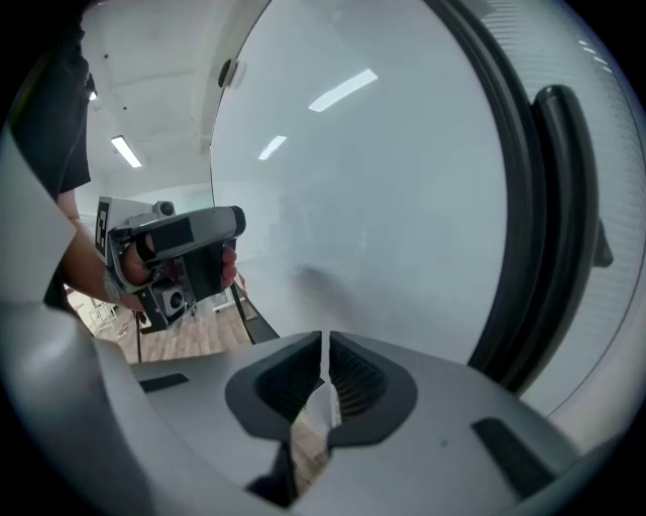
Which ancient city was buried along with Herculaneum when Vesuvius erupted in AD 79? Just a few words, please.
Pompeii
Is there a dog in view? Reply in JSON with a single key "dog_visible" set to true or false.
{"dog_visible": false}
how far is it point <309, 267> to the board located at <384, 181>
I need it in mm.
About 129 mm
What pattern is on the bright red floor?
The floor is wood-look, not red.
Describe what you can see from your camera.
A gripper with dark fingertips is in front of a large glossy white board with a black edge, while a person on the left holds a grey and black handheld device in a room with ceiling lights.
